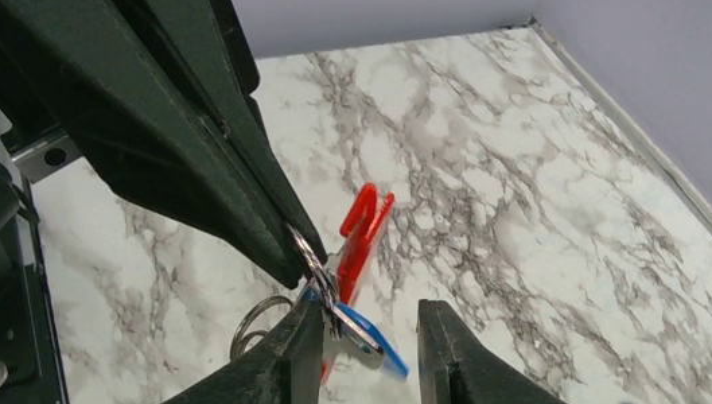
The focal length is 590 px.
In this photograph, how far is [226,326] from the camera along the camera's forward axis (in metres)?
0.515

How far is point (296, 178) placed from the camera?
63.6 cm

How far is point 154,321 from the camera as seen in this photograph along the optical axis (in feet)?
1.672

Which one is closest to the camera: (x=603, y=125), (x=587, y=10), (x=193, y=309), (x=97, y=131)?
(x=97, y=131)

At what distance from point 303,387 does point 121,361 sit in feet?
1.387

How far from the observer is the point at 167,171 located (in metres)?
0.162

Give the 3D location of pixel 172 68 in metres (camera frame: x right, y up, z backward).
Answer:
(-0.042, 0.031, -0.141)

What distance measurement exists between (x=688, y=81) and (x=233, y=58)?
70.8 centimetres

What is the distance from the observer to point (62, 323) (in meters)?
0.497

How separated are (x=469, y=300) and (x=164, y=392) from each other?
28.7cm

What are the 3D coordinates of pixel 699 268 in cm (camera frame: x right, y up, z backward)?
(39.7, -7.6, -64.1)

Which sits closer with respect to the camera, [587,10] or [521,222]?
[521,222]

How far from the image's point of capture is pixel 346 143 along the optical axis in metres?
0.680

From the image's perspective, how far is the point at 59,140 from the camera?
0.585ft

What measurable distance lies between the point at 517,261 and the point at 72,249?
0.433 metres

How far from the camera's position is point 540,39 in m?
0.885

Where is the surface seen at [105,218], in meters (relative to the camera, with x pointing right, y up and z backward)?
(-0.236, -0.017, -0.569)

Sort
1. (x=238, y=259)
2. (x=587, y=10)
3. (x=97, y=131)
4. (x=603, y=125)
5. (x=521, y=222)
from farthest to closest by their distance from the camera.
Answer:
(x=587, y=10), (x=603, y=125), (x=521, y=222), (x=238, y=259), (x=97, y=131)

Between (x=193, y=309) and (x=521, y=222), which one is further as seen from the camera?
(x=521, y=222)

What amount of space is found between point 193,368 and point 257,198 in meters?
0.391

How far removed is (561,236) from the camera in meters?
0.639

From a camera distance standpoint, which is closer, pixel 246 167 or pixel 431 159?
pixel 246 167

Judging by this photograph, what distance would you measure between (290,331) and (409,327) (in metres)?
0.436
